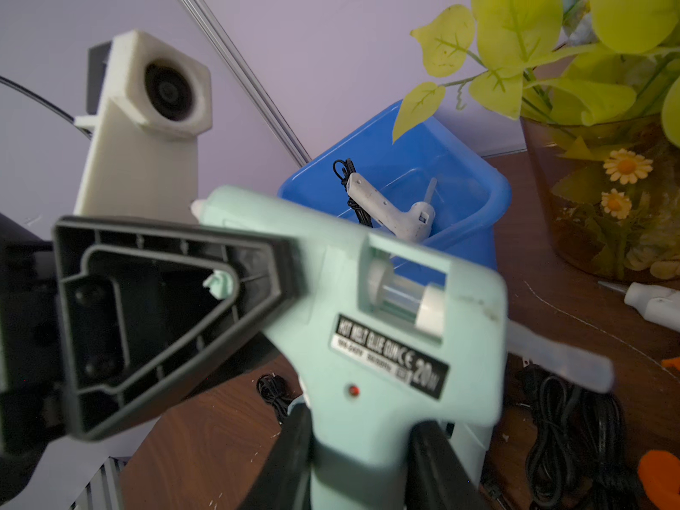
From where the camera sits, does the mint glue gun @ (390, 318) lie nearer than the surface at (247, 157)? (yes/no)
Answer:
yes
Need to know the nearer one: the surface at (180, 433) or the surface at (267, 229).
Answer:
surface at (267, 229)
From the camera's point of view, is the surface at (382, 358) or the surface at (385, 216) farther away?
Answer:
surface at (385, 216)
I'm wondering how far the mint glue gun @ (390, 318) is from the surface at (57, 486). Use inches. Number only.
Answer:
31.1
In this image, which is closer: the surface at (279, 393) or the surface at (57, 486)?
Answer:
surface at (279, 393)
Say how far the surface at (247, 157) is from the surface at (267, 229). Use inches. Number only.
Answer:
27.6
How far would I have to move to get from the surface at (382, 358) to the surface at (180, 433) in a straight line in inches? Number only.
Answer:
22.6
